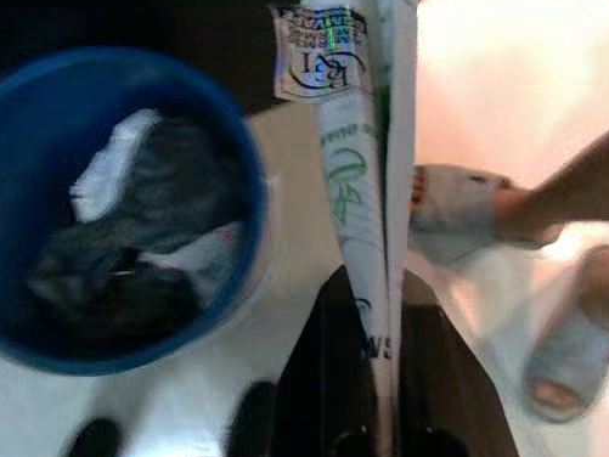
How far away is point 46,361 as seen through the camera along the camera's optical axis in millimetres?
430

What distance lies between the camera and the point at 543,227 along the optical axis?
579mm

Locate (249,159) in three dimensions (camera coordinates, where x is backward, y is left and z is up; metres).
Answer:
(-0.490, 0.053, 0.068)

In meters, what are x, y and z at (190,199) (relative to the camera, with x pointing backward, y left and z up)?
(-0.510, 0.116, 0.030)

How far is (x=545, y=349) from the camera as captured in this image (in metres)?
0.626

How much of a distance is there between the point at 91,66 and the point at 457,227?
1.544 feet

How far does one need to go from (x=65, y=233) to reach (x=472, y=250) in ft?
1.654

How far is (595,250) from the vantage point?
649 millimetres

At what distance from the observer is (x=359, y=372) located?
66 millimetres

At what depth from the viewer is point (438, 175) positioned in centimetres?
64.8

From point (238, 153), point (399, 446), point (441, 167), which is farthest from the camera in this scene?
point (441, 167)

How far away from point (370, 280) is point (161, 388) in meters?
0.641

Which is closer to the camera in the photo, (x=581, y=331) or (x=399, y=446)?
(x=399, y=446)

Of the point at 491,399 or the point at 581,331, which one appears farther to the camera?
the point at 581,331

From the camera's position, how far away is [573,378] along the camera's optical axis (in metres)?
0.599

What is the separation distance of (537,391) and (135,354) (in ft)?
1.601

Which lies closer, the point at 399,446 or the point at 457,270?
the point at 399,446

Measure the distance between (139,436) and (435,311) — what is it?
2.162 feet

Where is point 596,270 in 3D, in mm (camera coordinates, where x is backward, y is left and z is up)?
(-608, -371, -53)

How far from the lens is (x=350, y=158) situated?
0.241 ft

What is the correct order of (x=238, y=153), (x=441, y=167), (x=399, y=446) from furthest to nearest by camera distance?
1. (x=441, y=167)
2. (x=238, y=153)
3. (x=399, y=446)

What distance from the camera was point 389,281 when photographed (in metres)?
0.073

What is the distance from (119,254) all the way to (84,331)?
84 millimetres
